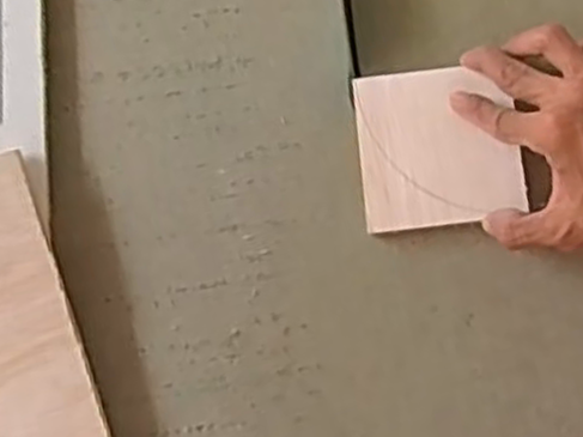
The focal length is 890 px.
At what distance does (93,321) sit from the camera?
0.587 metres

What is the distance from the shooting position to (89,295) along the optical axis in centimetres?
59.0

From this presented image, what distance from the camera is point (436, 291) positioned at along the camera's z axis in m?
0.548

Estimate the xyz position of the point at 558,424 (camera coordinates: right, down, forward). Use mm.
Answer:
(159, 122, 523)

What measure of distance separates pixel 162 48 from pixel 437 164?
0.200 metres

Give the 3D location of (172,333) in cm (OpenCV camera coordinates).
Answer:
(-6.9, 6.9, 58.0)

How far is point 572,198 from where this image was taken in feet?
1.570

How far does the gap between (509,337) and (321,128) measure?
0.581 feet

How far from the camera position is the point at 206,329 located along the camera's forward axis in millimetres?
577

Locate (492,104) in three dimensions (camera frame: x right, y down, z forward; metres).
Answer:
(0.123, -0.069, 0.529)

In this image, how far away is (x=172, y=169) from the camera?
0.596 meters

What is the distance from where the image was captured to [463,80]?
0.554m

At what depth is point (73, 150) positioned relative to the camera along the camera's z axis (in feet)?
1.995

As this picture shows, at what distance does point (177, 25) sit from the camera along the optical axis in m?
0.606
